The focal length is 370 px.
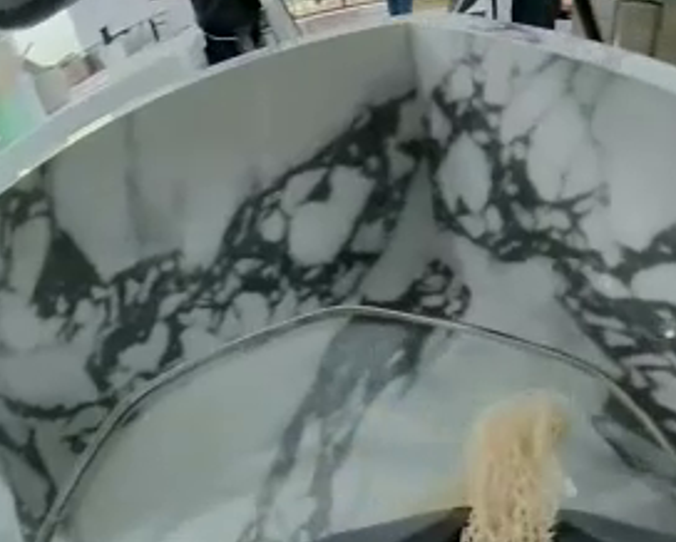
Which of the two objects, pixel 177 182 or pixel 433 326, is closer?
pixel 177 182

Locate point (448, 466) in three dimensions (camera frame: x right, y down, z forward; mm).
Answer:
(50, 99, 169)

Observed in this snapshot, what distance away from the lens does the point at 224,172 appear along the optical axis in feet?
0.680

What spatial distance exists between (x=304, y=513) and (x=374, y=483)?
1.61 inches

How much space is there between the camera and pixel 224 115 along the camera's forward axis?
0.191m

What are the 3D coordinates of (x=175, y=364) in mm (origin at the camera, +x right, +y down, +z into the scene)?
(-112, 59, 262)

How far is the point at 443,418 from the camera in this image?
189 millimetres

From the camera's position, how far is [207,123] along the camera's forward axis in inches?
7.51

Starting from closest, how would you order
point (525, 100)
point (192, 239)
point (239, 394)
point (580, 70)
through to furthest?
point (580, 70), point (525, 100), point (192, 239), point (239, 394)

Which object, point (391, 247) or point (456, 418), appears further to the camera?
point (391, 247)

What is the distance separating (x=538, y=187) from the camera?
0.429ft

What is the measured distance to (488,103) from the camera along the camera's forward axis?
0.143 meters

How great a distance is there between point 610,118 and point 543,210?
53mm

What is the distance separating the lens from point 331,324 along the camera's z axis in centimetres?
27.0

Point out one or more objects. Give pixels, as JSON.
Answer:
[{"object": "glass pot lid", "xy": [252, 451]}]

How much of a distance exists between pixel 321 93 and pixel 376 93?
2.9cm

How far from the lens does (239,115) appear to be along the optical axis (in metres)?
0.193

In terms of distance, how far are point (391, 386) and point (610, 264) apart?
14.9 centimetres
